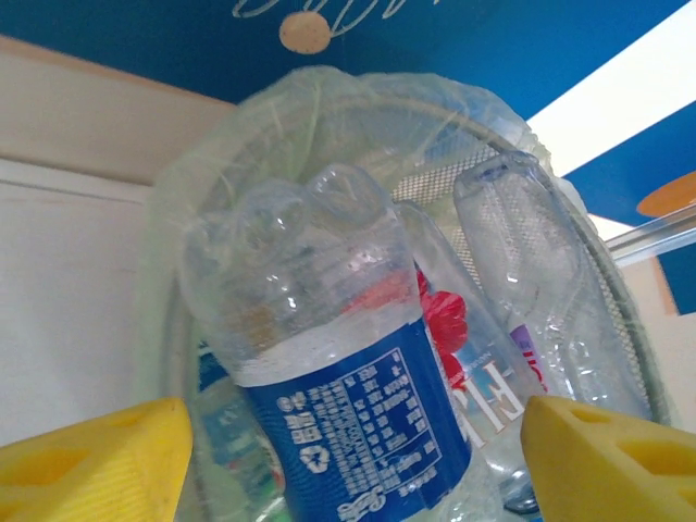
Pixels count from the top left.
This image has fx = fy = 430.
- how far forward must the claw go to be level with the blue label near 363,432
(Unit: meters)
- 0.013 m.
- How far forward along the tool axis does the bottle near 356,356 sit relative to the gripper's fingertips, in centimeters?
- 2.4 cm ahead.
